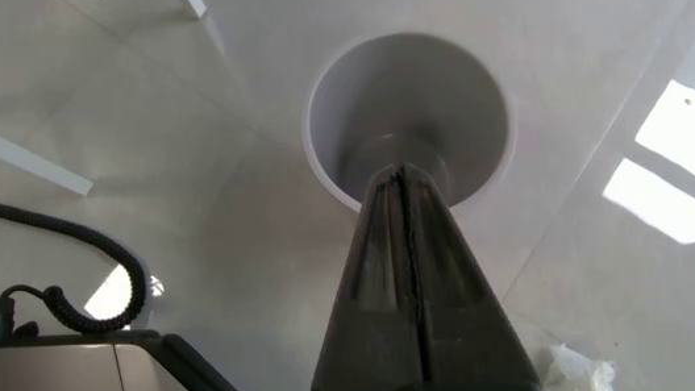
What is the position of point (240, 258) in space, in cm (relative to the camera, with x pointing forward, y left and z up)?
(69.4, 16.9, -10.0)

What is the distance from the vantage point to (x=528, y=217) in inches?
26.64

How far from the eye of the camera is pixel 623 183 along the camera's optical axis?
0.678m

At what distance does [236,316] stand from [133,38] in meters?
0.547

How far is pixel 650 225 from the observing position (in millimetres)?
661

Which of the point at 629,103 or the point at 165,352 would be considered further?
the point at 629,103

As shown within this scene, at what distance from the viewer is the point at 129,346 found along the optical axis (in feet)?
1.277

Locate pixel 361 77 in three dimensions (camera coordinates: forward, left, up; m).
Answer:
(0.567, -0.020, 0.157)

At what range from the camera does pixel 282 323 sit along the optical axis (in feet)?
2.170

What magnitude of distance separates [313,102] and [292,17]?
1.226 feet

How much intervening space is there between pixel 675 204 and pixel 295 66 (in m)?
0.681

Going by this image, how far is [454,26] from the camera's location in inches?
29.98

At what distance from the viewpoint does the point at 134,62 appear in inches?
31.41

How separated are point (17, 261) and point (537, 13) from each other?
977 millimetres

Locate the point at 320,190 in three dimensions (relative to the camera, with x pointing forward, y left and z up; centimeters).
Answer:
(71.5, 4.2, 0.9)

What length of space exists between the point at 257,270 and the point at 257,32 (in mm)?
432

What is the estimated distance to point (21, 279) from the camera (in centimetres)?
70.2

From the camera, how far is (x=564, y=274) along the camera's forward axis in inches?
25.74

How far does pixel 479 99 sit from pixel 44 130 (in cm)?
74.0

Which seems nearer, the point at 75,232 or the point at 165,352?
the point at 165,352
